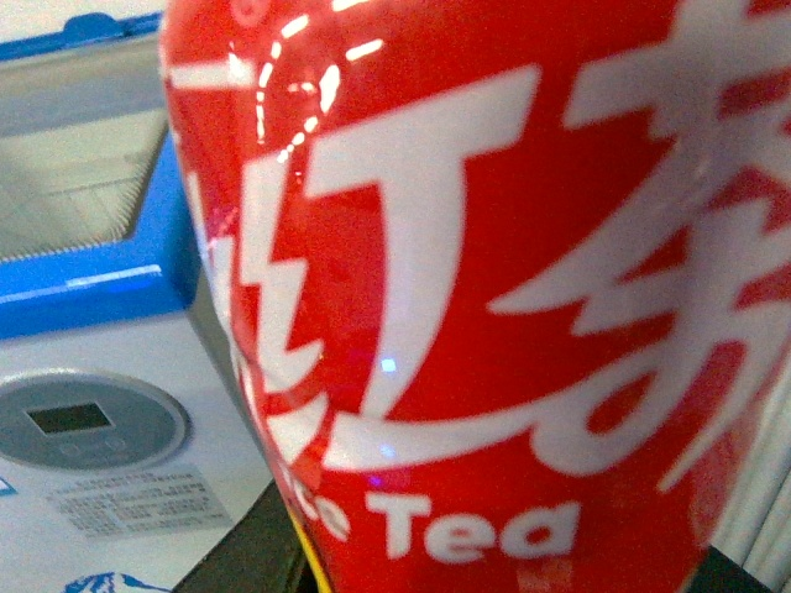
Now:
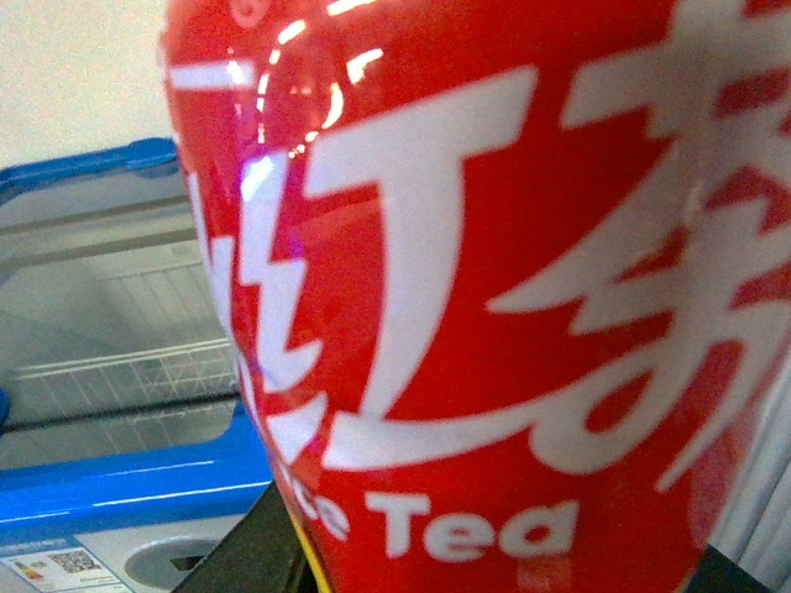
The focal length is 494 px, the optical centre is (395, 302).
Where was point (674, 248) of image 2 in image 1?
[677, 249]
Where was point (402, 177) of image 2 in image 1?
moved
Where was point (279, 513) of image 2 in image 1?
on the gripper
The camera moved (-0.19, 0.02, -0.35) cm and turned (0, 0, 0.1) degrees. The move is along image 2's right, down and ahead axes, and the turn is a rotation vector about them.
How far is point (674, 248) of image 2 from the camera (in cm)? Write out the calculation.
In image 1: (677, 249)
Lens distortion: small
Without the rotation = (677, 249) rotated by (0, 0, -0.1) degrees = (677, 249)
Parallax in x = 677 − 674 = 3 px, too small to triangulate
Depth ≈ 5.3 cm
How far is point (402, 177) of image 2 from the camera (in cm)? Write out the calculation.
In image 1: it moved, so can't triangulate
Depth ≈ 5.0 cm
